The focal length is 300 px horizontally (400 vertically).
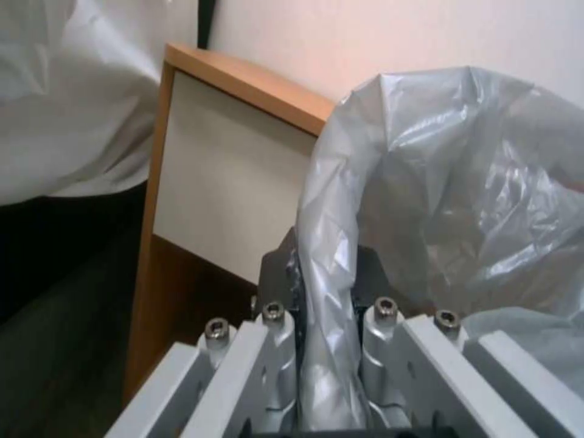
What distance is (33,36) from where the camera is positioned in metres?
0.171

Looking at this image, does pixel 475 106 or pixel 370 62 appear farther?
pixel 370 62

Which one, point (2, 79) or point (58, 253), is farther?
point (58, 253)

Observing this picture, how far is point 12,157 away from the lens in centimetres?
23.3

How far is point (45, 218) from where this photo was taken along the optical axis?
32.8 centimetres

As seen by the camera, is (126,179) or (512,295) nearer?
(512,295)

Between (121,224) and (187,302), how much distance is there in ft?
0.571

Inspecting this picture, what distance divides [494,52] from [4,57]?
667 millimetres

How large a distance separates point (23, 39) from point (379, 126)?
0.205 m

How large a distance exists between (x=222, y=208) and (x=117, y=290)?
344mm

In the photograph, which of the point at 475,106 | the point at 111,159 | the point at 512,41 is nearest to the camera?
the point at 475,106

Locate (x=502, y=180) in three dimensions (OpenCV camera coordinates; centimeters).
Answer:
(12.4, -1.9, 17.1)

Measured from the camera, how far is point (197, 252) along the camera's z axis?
0.365 meters

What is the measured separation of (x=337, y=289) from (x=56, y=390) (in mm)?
536

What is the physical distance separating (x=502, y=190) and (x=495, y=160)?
0.015m

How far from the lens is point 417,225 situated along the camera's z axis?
17.9cm

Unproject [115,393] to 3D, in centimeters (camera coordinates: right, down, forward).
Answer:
(-29.3, 21.4, 48.7)

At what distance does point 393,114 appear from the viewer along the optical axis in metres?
0.143

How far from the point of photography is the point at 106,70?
308mm

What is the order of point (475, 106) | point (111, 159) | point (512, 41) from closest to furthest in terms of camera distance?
point (475, 106)
point (111, 159)
point (512, 41)

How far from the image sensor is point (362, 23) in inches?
21.99

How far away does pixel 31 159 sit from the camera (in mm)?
248

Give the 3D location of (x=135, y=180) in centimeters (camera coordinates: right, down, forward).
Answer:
(-21.1, -4.3, 39.6)
